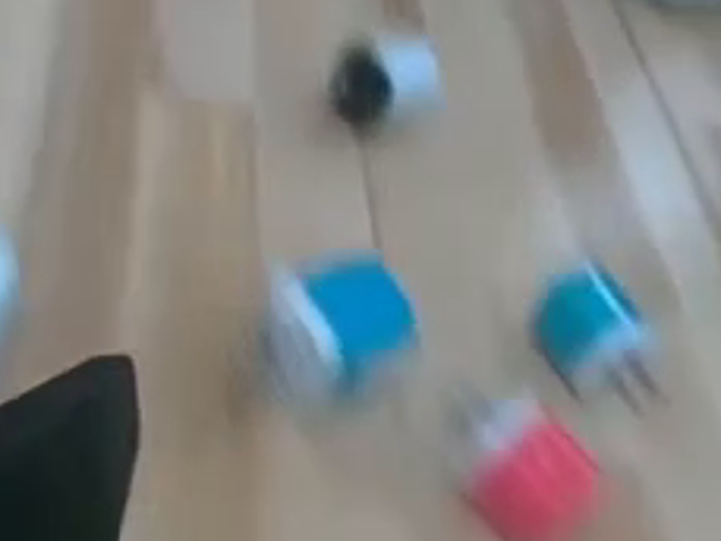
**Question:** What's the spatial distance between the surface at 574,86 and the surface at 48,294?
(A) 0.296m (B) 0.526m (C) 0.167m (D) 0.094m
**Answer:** A

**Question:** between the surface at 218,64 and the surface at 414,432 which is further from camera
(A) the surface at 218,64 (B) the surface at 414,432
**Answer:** A

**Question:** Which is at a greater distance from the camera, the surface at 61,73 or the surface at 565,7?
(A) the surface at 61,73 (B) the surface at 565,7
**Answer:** B

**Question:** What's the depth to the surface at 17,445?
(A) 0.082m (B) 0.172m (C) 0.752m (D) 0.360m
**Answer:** A

